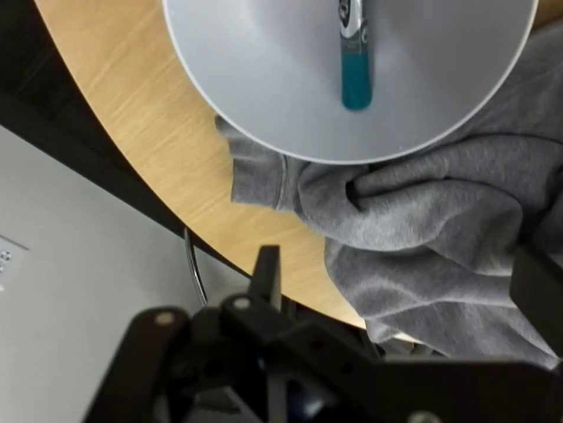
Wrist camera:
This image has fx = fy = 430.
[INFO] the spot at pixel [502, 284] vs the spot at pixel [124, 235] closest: The spot at pixel [502, 284].
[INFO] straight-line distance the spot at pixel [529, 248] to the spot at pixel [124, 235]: 1.335 meters.
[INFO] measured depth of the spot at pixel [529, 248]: 0.144 meters.
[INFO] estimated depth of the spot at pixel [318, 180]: 0.315 meters.
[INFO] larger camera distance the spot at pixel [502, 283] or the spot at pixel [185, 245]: The spot at pixel [185, 245].
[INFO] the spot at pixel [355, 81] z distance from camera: 0.267 meters.
